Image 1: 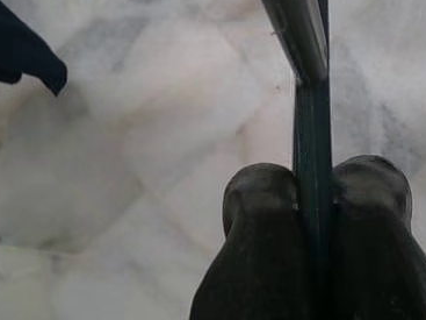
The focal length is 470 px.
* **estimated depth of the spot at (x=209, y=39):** 81.0 cm
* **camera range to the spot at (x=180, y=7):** 83.9 cm
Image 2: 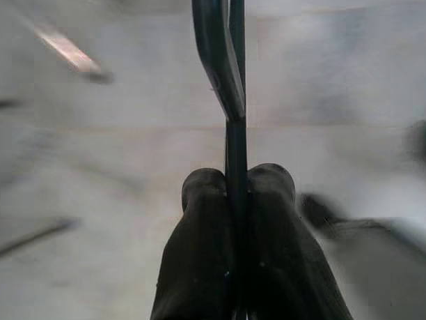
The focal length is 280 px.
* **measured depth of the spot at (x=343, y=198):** 56.3 cm
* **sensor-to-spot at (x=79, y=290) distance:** 75.2 cm
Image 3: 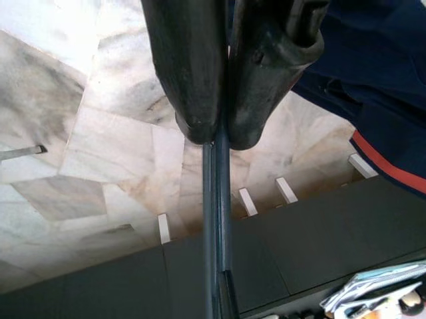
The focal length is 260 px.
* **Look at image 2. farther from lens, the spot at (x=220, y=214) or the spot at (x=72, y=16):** the spot at (x=72, y=16)
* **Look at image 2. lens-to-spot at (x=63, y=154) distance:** 77.4 cm
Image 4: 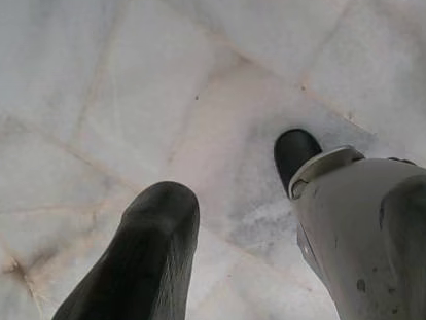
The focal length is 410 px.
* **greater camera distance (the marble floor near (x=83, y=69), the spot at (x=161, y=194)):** the marble floor near (x=83, y=69)
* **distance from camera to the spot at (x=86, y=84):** 62.2 cm
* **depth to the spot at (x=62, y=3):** 61.2 cm
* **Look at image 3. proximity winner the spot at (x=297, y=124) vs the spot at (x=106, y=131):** the spot at (x=106, y=131)
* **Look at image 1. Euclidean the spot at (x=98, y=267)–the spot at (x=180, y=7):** 47.2 cm
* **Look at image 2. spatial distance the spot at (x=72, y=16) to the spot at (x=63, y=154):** 37.9 cm
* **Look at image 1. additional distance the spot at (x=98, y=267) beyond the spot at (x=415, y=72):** 17.8 cm
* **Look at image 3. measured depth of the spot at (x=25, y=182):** 94.5 cm
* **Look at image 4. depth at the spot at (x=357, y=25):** 55.8 cm
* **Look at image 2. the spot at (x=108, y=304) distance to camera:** 73.1 cm
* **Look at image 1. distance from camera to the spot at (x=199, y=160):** 78.9 cm
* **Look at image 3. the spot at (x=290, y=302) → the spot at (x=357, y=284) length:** 20.6 cm
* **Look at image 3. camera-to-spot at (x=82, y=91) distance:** 79.2 cm
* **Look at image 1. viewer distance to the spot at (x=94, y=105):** 88.6 cm
